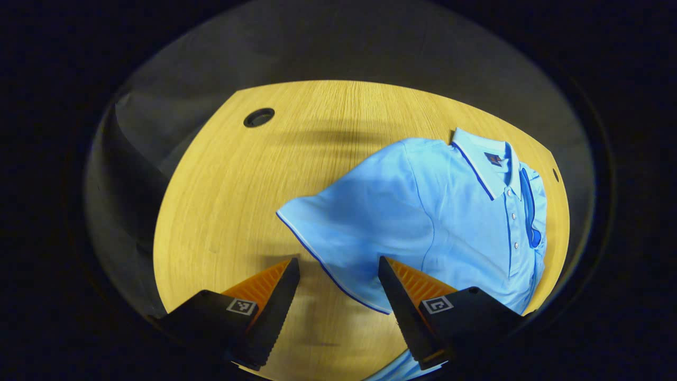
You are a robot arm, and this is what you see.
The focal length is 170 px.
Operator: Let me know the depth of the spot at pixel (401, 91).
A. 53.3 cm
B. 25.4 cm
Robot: B
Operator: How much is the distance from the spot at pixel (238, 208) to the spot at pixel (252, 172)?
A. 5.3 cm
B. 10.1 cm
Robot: A
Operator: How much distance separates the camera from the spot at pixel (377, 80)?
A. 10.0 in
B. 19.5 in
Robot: A
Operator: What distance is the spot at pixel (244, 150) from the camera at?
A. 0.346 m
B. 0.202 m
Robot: B
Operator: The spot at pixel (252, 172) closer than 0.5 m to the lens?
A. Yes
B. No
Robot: A
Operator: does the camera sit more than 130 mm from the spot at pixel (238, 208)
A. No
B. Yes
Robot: B
